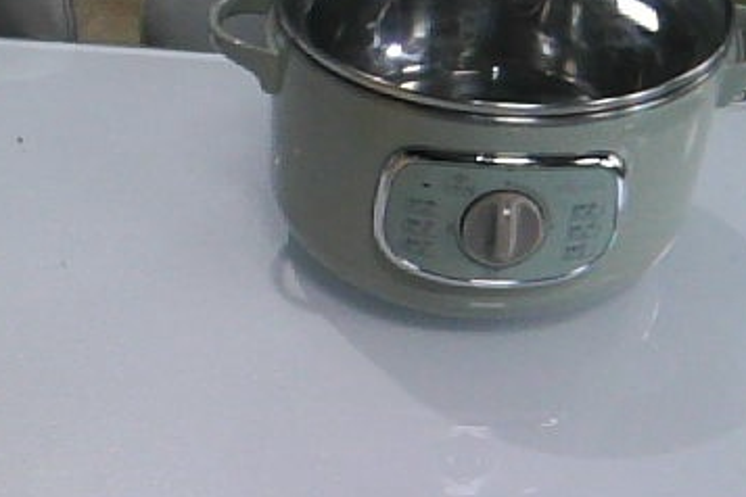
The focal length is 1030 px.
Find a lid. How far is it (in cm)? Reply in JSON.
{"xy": [621, 24], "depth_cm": 56.3}
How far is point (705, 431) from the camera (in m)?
0.528
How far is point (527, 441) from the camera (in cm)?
51.9
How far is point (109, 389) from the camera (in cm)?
54.0
